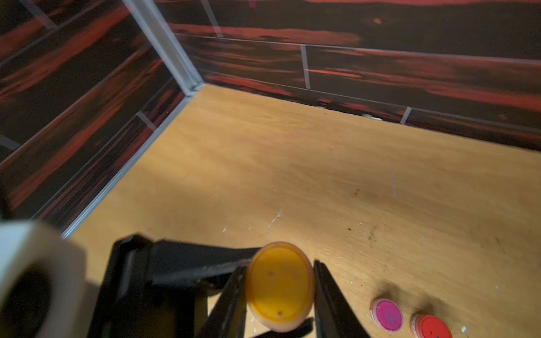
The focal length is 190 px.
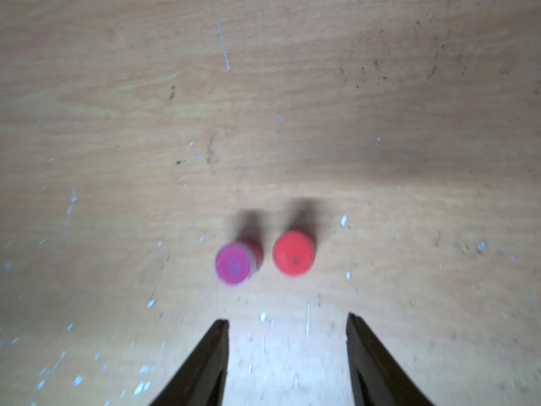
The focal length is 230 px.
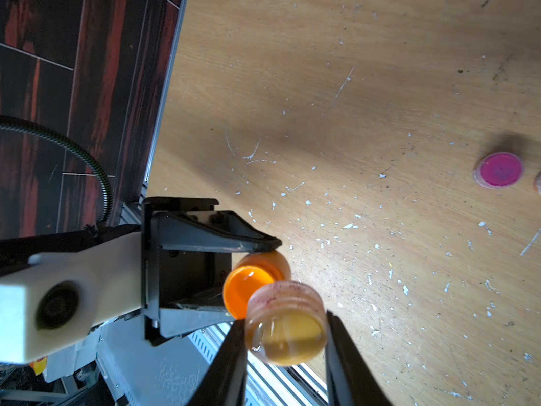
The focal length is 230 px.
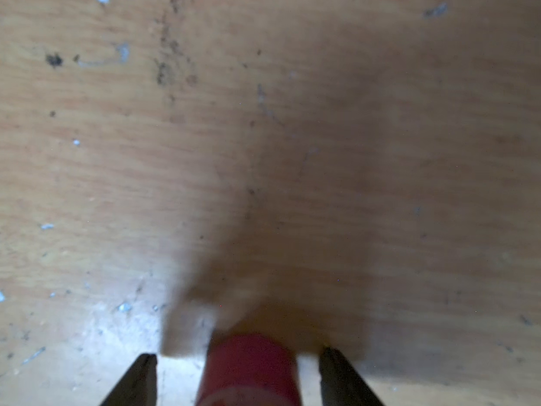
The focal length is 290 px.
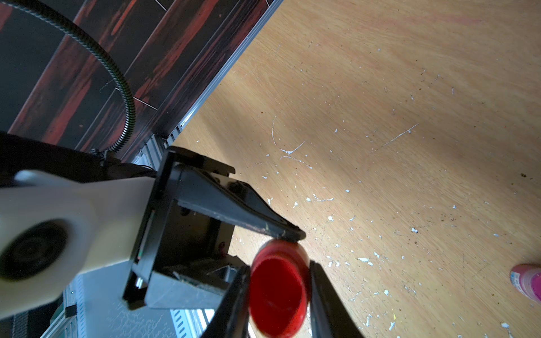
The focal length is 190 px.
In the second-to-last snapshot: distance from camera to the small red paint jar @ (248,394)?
Maybe 7.2 cm.

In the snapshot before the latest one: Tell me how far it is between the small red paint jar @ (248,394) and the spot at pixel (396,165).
Around 6.9 cm.

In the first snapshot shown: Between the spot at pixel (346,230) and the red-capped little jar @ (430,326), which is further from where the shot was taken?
That's the spot at pixel (346,230).

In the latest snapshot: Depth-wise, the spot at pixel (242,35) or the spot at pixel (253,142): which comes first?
That's the spot at pixel (253,142).

